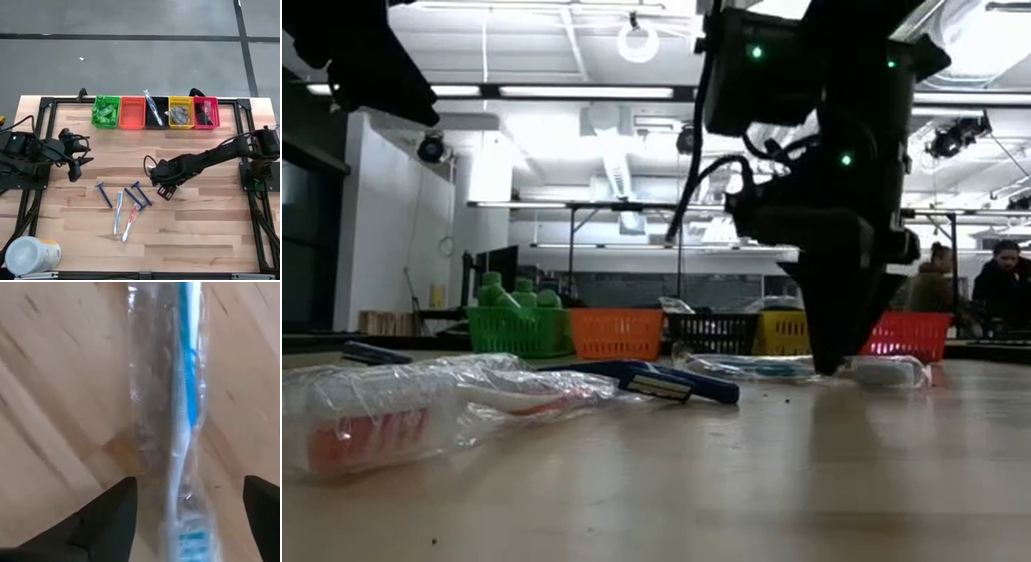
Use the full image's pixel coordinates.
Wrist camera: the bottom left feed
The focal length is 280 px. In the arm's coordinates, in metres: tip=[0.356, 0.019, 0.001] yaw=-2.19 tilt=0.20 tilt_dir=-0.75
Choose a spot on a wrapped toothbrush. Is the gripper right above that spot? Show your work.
Wrapped toothbrush: pixel (180, 412)
Spot straight below the gripper: (193, 479)
Error right in the image ≈ -0.005 m
Error up in the image ≈ 0.028 m
Image right, in the arm's axes = (cos(yaw), sin(yaw)) = (cos(-2.19), sin(-2.19)) = (-0.580, -0.814)
Image up, in the arm's axes = (-sin(yaw), cos(yaw)) = (0.814, -0.580)
Move = error right × image right + error up × image up = -0.005 × (-0.580, -0.814) + 0.028 × (0.814, -0.580) = (0.026, -0.012) m
Target = tip + move = (0.356, 0.019) + (0.026, -0.012) = (0.382, 0.007) m
Distance to move = √(0.026² + (-0.012)²) = 0.029 m
Lined up (within 0.02 m)? 0.029 ≥ 0.02, so no
